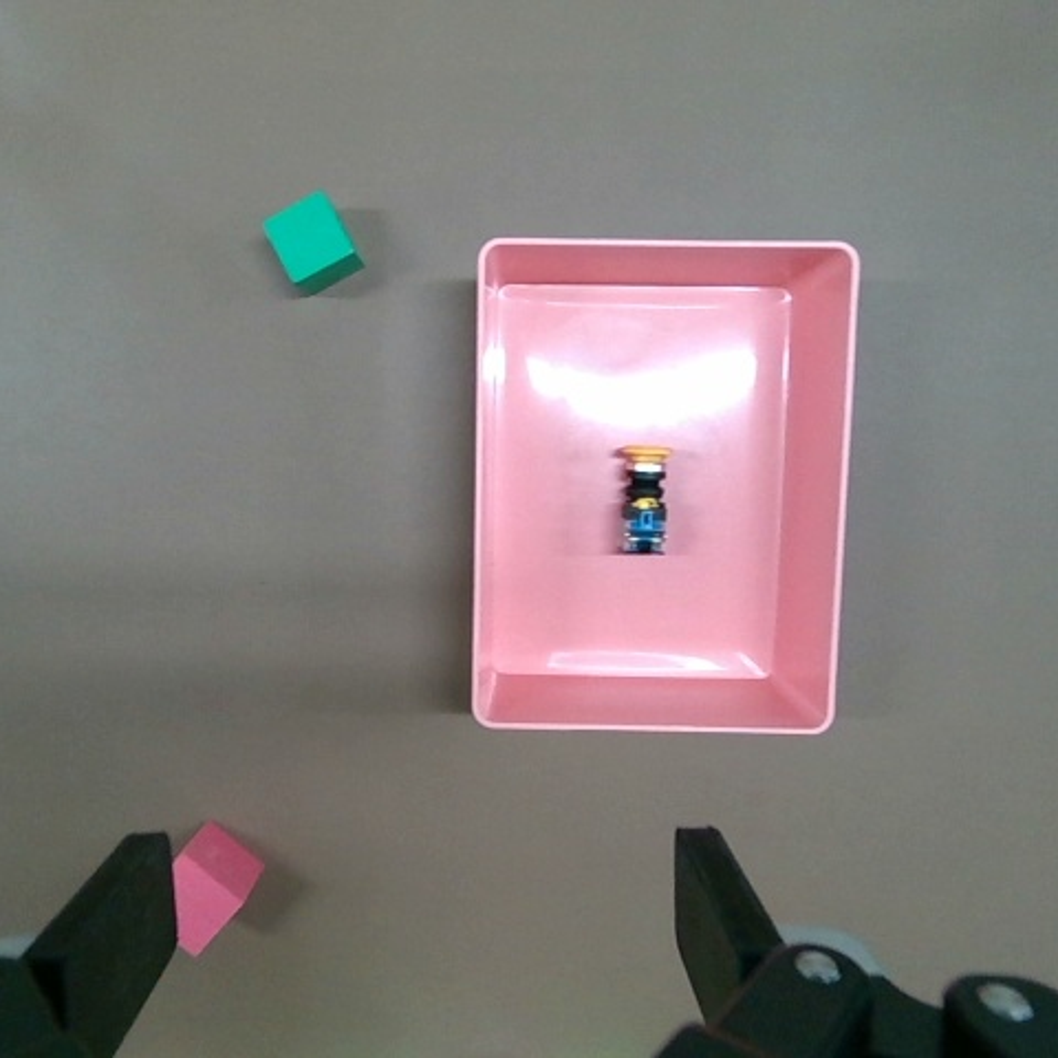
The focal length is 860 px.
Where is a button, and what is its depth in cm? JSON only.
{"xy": [649, 503], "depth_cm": 62.2}
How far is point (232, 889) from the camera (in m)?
0.644
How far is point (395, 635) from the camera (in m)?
0.674
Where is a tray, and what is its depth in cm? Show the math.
Location: (818, 486)
Endpoints: (660, 731), (668, 244)
Size in pixels = √((668 - 660)² + (731 - 244)²) = 487 px
Actual size ≈ 32.9 cm
Distance = focal length · actual size / size in pixels = 860 · 32.9 / 487 = 58.1 cm
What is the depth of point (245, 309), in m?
0.651
